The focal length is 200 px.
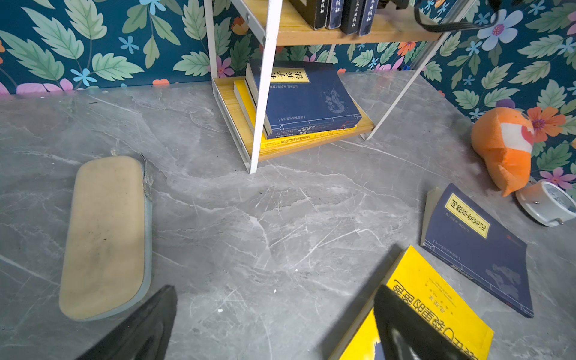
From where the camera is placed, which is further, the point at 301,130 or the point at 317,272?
the point at 301,130

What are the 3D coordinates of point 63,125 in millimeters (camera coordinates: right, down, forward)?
(-341, -86, 323)

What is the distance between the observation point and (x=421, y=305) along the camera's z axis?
0.28 metres

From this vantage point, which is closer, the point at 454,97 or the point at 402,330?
the point at 402,330

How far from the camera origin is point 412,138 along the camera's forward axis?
0.50 meters

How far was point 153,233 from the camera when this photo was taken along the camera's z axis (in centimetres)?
26.9

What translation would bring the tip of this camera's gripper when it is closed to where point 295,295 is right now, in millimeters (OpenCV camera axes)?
(26, 90, 172)

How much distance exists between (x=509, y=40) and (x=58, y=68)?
1.05 m

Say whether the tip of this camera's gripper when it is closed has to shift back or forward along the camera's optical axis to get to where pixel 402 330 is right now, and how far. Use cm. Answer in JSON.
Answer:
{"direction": "back", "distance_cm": 2.0}

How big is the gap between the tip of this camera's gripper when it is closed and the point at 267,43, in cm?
18.4

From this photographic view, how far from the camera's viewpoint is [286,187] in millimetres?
349

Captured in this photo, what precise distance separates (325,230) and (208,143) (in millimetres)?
247

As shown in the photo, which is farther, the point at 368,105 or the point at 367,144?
the point at 368,105

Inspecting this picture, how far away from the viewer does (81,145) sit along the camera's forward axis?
311 millimetres

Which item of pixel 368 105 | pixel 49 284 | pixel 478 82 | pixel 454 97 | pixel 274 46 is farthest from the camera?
pixel 454 97

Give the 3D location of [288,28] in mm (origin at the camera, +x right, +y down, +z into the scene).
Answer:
(12, -133, 186)

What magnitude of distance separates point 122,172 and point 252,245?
191mm

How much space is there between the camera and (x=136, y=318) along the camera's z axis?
72 mm

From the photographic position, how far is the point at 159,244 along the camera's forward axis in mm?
263

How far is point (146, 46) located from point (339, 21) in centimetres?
36.9

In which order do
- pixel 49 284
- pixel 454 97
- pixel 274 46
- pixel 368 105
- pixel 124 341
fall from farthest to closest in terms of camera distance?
pixel 454 97
pixel 368 105
pixel 49 284
pixel 274 46
pixel 124 341

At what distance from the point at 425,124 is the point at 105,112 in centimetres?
73.4

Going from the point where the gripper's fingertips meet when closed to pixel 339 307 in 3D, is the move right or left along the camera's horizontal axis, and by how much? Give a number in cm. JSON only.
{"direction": "right", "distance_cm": 8.6}

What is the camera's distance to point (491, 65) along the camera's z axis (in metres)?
0.59

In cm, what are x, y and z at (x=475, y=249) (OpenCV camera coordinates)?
(35.0, 11.1, 35.3)

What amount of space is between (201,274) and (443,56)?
944 mm

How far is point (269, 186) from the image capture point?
13.53 inches
